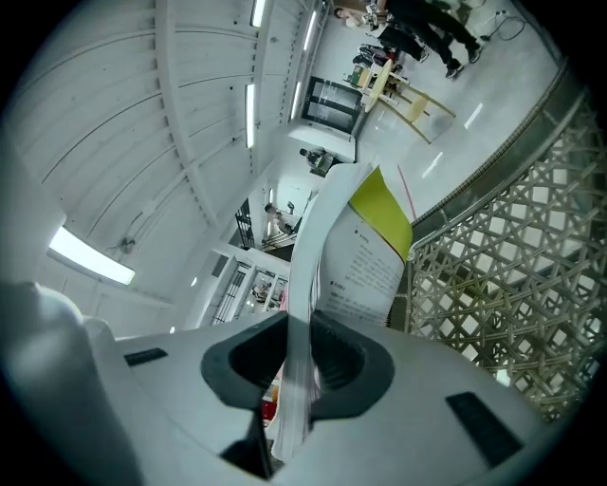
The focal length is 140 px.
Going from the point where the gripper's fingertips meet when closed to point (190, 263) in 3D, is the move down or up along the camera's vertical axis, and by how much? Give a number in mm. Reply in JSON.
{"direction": "down", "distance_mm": 418}

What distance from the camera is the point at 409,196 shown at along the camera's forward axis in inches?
50.00

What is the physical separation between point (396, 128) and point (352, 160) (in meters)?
2.377

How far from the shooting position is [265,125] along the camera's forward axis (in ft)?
11.385

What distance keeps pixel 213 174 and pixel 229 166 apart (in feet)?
1.818

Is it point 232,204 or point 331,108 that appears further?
point 331,108

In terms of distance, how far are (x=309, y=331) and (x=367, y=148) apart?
14.608 feet

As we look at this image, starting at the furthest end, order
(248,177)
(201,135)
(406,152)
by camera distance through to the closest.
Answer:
(248,177) → (201,135) → (406,152)

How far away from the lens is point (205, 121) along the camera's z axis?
1633 mm

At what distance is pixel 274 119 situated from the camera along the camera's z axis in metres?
3.764

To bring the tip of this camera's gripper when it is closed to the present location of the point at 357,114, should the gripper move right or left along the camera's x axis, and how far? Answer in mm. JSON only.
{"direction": "right", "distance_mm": 2184}

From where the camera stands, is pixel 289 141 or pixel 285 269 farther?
pixel 289 141

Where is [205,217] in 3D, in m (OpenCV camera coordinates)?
(-2.142, -0.519, 2.807)

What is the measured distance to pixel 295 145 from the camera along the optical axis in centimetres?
424.5

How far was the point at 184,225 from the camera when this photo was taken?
224.2 centimetres

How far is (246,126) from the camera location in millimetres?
2184

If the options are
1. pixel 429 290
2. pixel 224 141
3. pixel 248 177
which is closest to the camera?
pixel 429 290

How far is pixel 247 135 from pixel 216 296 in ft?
9.996

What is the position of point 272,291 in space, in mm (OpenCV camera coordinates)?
(-489, 840, 2281)

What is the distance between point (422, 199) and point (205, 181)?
3.359 metres

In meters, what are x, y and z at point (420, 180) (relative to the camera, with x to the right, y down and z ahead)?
(1.185, -0.605, 1.132)

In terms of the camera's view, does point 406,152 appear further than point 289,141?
No

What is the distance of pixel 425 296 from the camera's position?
0.232 meters

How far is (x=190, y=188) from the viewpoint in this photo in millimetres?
2055

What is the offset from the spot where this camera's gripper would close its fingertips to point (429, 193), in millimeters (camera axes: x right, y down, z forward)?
(1135, -481, 886)

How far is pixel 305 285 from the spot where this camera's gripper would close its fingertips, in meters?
0.022

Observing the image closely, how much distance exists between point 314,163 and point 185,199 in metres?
3.262
